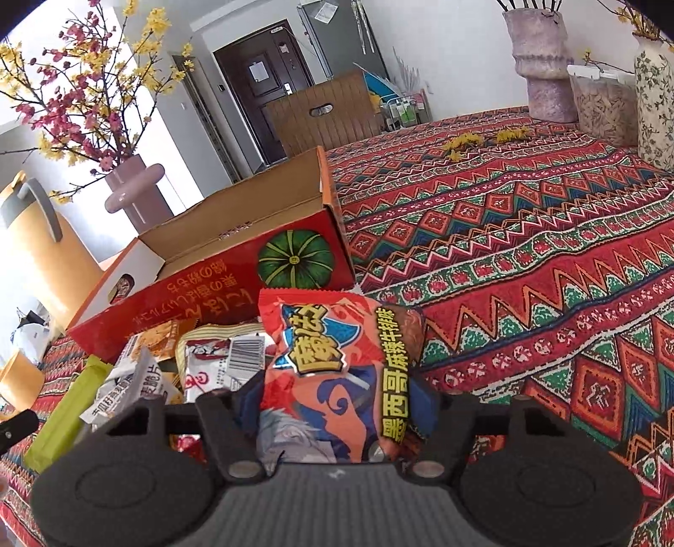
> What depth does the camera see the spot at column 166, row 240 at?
0.437 meters.
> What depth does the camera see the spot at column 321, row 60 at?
2.290 meters.
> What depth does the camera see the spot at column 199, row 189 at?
2.593 meters.
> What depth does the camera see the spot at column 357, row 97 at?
0.984 meters.
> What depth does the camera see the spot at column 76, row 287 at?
0.393 meters.
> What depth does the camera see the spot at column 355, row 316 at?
0.136 meters.
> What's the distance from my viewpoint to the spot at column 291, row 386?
0.112 meters.
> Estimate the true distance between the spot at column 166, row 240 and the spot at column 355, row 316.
0.425 meters.
